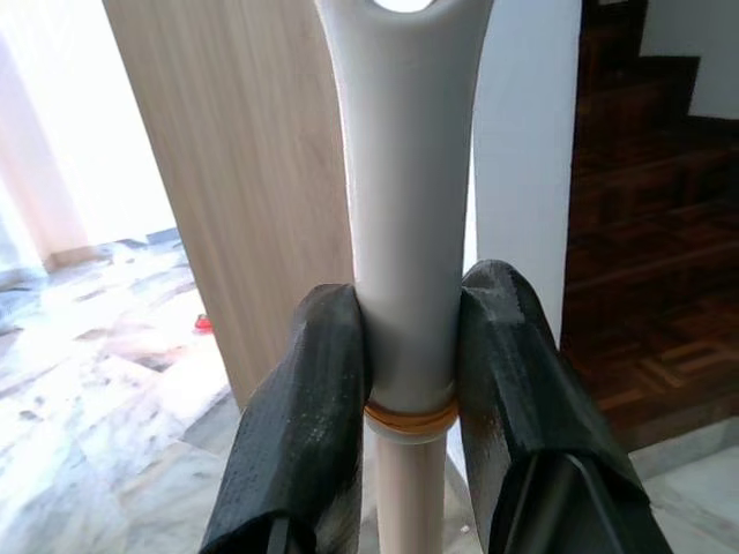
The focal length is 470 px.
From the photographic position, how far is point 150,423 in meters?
1.345

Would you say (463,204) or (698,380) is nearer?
(463,204)

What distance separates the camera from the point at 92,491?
44.81 inches

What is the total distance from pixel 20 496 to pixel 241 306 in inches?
29.89

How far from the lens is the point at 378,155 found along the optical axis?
71 mm

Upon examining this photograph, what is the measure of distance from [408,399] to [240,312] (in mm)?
1009

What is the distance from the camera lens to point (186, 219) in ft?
3.081

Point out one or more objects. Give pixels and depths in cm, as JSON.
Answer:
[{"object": "broom handle", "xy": [404, 231], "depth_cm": 7.6}]

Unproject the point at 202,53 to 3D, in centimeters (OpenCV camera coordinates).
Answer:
(-30.9, -40.2, 83.4)

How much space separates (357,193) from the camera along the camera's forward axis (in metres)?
0.079

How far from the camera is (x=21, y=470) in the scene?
123.7 centimetres

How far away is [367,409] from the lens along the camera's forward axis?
3.75 inches

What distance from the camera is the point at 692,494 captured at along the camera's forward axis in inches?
36.36

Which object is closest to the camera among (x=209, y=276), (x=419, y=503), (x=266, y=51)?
(x=419, y=503)

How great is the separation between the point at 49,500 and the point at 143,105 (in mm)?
972

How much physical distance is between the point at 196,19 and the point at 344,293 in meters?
0.906

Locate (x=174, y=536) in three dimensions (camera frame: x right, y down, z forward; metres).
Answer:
(-0.424, 0.546, 0.989)

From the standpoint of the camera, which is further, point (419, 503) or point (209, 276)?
point (209, 276)
